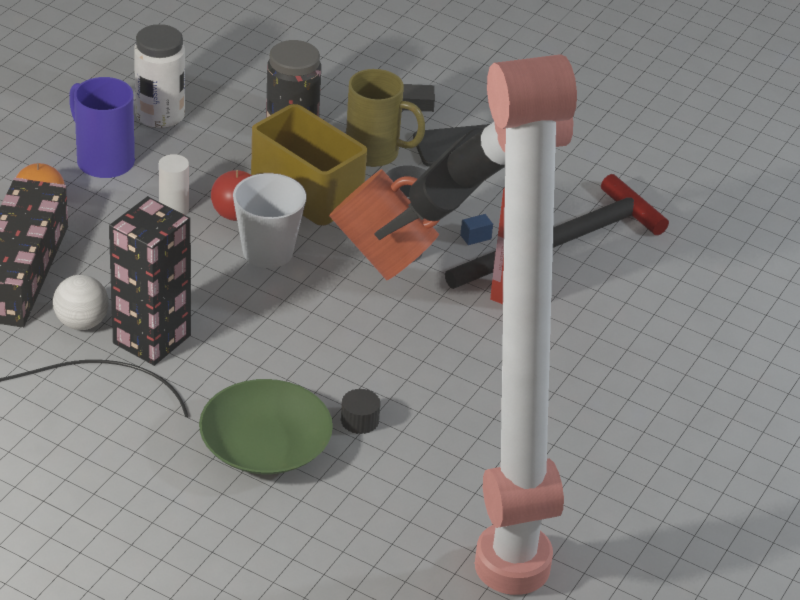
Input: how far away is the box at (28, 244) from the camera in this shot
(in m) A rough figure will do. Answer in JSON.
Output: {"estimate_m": 2.6}
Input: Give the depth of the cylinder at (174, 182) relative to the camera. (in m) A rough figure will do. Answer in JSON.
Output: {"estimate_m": 2.7}
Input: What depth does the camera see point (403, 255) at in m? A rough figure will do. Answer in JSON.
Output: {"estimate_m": 2.6}
